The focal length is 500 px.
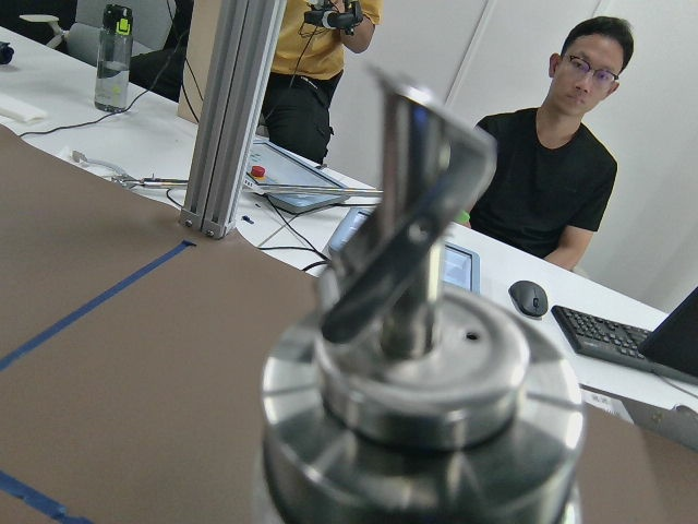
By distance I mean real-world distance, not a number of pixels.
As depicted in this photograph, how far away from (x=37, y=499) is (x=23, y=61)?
1348 millimetres

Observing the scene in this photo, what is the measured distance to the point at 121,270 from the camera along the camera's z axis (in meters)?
0.557

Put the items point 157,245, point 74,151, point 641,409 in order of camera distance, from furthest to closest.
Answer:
point 74,151 → point 641,409 → point 157,245

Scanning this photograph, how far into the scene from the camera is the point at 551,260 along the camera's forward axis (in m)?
1.522

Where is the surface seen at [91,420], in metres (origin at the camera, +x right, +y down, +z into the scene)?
(-0.202, 0.125, 0.392)

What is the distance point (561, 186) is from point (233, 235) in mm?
1123

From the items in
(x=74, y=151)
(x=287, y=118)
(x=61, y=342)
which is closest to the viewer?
(x=61, y=342)

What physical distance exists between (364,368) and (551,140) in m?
1.515

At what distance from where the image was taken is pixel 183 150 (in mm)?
1141

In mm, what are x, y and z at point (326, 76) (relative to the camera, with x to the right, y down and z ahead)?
(-78, -606, 1668)

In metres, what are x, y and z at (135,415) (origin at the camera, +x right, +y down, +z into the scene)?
(-0.174, 0.126, 0.409)

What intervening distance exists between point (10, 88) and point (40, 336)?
3.151 feet

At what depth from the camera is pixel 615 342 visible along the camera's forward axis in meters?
0.985

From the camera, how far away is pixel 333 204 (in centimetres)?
114.6

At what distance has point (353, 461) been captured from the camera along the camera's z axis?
0.140 m

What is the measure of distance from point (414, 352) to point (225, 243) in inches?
21.58

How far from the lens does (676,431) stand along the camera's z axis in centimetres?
70.1

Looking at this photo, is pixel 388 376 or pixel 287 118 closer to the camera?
pixel 388 376

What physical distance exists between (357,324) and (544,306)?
947mm

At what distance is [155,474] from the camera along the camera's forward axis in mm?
373

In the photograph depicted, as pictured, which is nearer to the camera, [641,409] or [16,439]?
[16,439]

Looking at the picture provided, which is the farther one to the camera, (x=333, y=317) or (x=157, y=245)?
(x=157, y=245)

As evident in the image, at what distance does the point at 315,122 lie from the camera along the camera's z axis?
1505 millimetres
